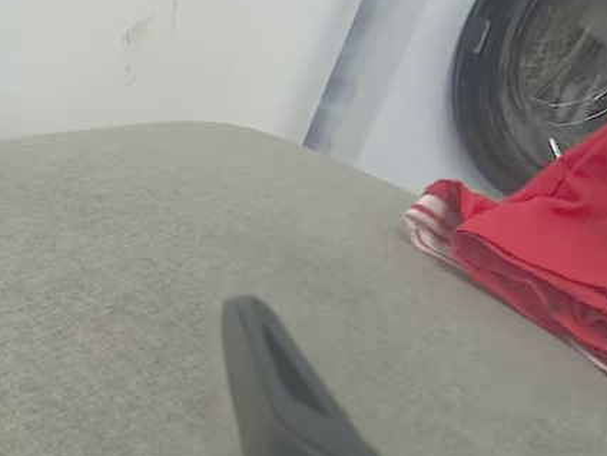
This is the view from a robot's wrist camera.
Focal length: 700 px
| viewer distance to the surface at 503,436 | 28.0 centimetres |
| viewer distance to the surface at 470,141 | 113.5 centimetres |
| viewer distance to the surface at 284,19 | 100.5 centimetres |
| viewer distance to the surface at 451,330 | 35.0 centimetres |
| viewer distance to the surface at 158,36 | 78.4 centimetres |
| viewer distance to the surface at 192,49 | 85.0 centimetres |
